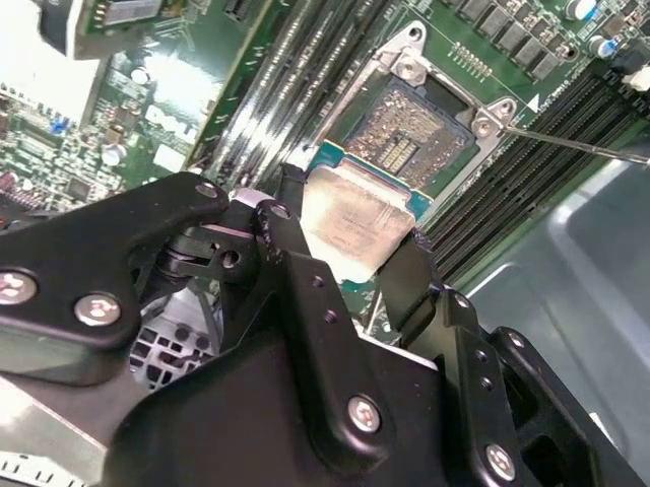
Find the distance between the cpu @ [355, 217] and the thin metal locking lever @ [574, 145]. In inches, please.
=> 4.8 inches.
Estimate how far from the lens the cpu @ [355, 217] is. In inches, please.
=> 5.6 inches.
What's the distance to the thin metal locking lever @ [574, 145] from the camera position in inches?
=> 7.5 inches.
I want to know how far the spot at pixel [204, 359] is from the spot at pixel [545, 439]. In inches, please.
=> 10.0 inches.
